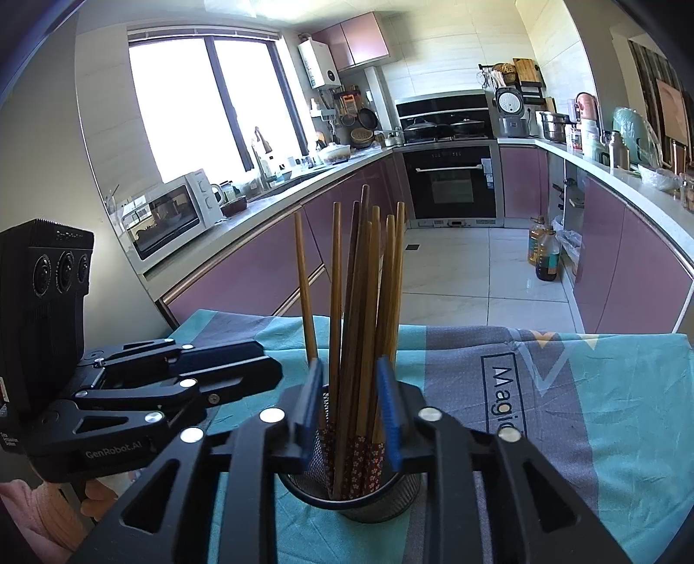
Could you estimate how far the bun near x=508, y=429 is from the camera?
No bun in view, so I can't say.

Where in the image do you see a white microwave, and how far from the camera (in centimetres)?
x=174, y=213, 74.7 cm

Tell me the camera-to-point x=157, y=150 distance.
94.9 cm

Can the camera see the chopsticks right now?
Yes

